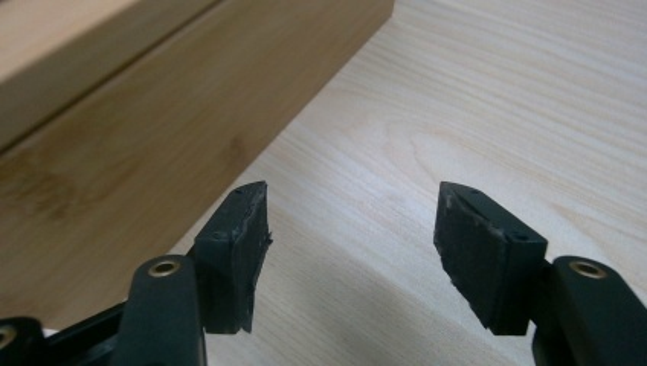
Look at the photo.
Q: In this picture, how far from the camera is the spot at pixel (495, 351)?
A: 11.7 centimeters
Q: between the spot at pixel (96, 92) and the spot at pixel (528, 38) which is further from camera
A: The spot at pixel (528, 38)
Q: Report the depth value at the spot at pixel (380, 223).
A: 14.2 centimeters
Q: How far into the scene is the spot at pixel (200, 157), counting from the camera?
A: 12.3 centimeters
Q: Depth reading at the spot at pixel (135, 131)?
A: 9.3 centimeters
Q: The spot at pixel (96, 92) to the spot at pixel (528, 38), how far?
A: 22.9 centimeters
Q: Estimate the camera's range to the spot at pixel (176, 128).
A: 10.6 centimeters
